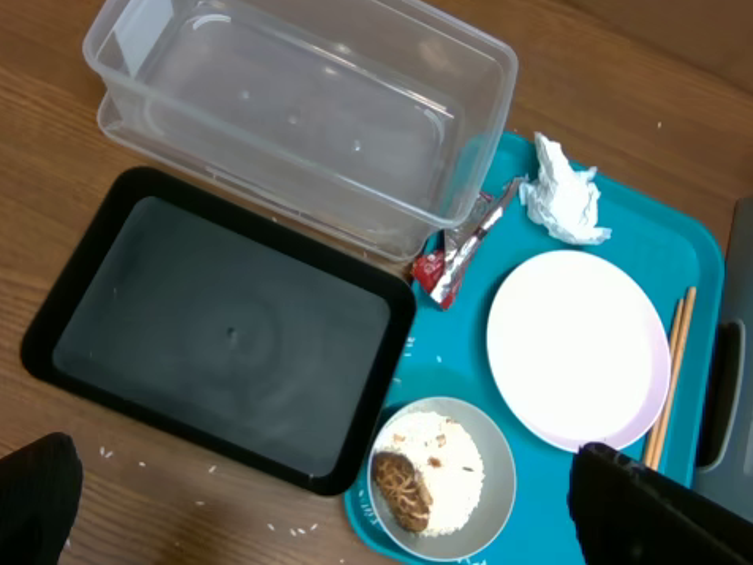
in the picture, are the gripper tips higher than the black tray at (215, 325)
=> no
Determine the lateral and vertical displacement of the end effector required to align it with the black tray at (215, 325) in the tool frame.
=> 9.3 cm left / 15.0 cm down
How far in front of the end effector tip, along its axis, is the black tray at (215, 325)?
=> 30.0 cm
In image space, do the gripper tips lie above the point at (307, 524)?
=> yes
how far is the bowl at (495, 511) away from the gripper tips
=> 37.8 cm
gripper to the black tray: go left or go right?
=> left
